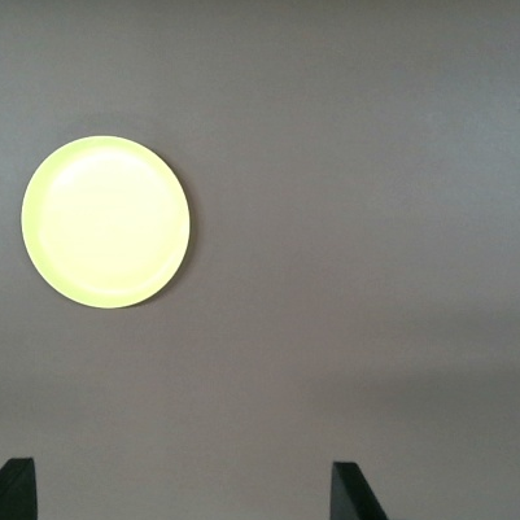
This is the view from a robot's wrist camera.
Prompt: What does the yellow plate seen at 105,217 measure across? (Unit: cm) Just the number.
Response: 18.3

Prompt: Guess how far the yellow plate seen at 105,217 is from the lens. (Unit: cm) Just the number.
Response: 55.6

